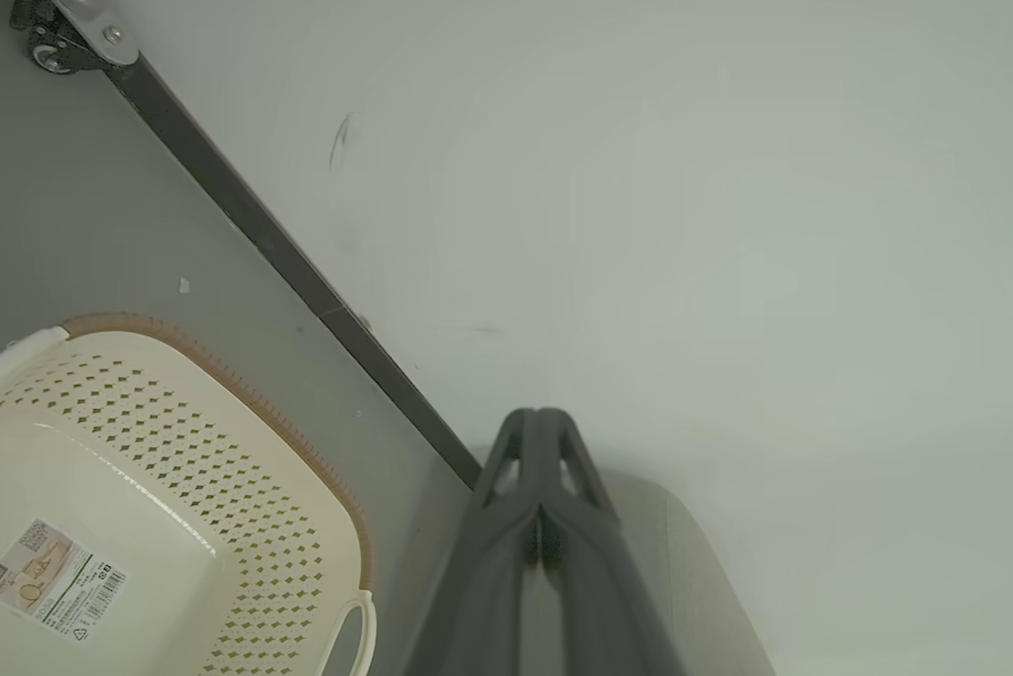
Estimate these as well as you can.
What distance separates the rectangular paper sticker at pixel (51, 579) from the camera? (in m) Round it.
The camera is 0.37 m from the rectangular paper sticker at pixel (51, 579).

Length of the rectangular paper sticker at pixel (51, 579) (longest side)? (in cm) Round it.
Probably 8 cm.

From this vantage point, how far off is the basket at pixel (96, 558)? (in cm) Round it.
40 cm from the camera.

